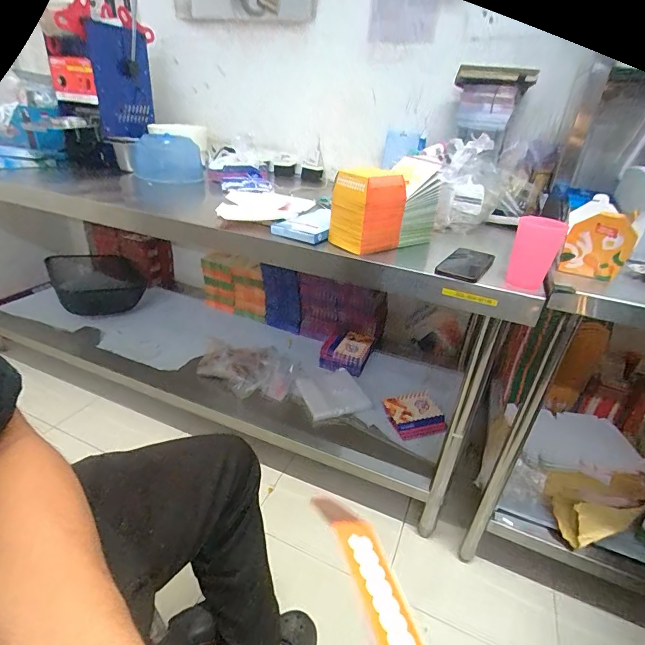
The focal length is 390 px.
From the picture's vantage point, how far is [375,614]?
19.5 cm

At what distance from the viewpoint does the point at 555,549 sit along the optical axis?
94.1cm

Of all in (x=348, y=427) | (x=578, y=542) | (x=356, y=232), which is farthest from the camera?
(x=348, y=427)

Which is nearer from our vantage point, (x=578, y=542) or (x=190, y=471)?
(x=190, y=471)

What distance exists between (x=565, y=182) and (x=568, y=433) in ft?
2.28

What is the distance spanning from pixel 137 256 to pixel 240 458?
151.1cm

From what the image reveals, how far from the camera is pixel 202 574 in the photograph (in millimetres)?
662

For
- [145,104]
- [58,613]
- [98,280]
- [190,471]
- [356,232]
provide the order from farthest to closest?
1. [98,280]
2. [145,104]
3. [356,232]
4. [190,471]
5. [58,613]

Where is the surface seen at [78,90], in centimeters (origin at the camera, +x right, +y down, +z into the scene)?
(-82.5, -78.6, 131.6)

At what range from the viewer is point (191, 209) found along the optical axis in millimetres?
1266

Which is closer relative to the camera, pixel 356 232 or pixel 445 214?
pixel 356 232

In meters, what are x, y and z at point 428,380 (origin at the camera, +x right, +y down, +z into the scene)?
(0.394, 0.217, 1.443)

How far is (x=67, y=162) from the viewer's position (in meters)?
1.42

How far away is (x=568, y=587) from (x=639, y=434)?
43.8 centimetres

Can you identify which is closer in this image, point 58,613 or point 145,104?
point 58,613

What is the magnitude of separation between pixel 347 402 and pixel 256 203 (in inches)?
27.10

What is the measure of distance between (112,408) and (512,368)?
1.38 m

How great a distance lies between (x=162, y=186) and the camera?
48.94 inches

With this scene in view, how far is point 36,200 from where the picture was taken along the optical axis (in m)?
1.01

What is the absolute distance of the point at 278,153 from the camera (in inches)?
61.75

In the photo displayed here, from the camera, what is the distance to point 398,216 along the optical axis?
2.692 feet

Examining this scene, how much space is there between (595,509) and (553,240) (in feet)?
2.15

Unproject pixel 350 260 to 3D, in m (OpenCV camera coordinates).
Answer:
(0.057, -0.125, 0.785)
